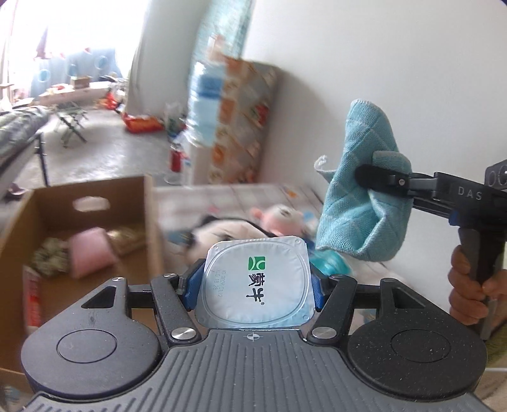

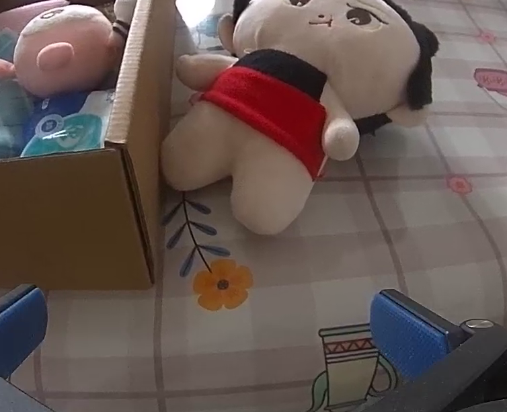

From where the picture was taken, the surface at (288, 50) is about 32 centimeters away.
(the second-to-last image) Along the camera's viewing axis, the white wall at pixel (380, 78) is 48 centimeters out.
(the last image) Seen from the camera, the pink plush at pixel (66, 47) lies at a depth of 32 centimeters.
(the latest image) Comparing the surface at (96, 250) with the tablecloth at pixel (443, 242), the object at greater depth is the tablecloth at pixel (443, 242).
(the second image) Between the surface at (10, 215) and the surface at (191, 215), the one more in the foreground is the surface at (10, 215).
